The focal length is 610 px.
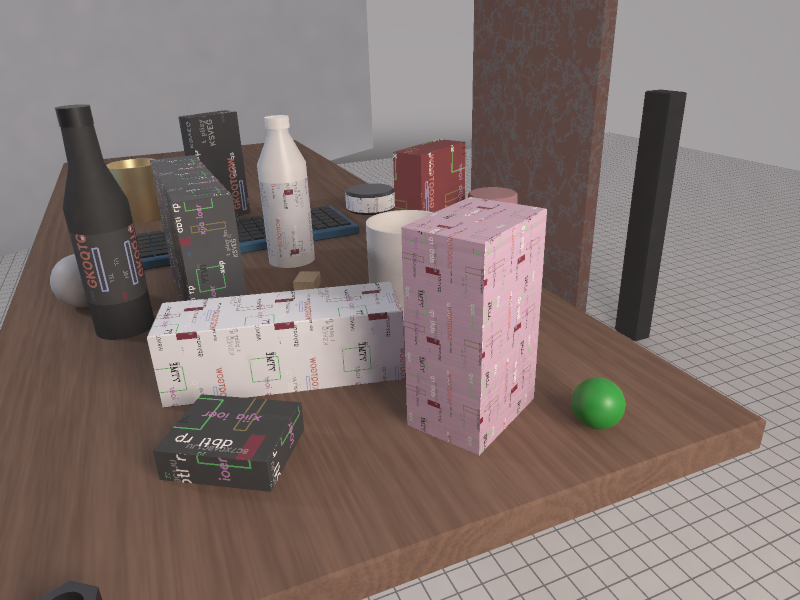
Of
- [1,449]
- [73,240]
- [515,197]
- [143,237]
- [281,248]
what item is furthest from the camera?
[143,237]

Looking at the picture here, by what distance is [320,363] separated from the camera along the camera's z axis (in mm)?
530

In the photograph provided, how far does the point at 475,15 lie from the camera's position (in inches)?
88.42

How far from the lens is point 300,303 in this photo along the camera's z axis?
544mm

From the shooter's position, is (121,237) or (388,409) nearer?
(388,409)

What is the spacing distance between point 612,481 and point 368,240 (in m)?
0.334

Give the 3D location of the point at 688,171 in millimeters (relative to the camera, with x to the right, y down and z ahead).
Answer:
(2187, -974, 4642)

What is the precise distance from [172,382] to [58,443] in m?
0.095

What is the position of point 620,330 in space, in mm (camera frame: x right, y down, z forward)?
(832, 115, 2312)

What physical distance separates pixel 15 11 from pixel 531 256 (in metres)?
3.707

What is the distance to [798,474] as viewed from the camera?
5.201 ft

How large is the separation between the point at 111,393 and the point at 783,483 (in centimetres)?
163.9

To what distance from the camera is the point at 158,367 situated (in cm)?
50.6

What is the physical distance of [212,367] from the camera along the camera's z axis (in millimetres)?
514

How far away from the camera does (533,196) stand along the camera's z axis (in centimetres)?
212.4

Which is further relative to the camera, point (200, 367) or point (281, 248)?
point (281, 248)

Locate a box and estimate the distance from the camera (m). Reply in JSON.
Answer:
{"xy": [471, 318], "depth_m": 0.411}

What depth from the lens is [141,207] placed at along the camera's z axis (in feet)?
3.333
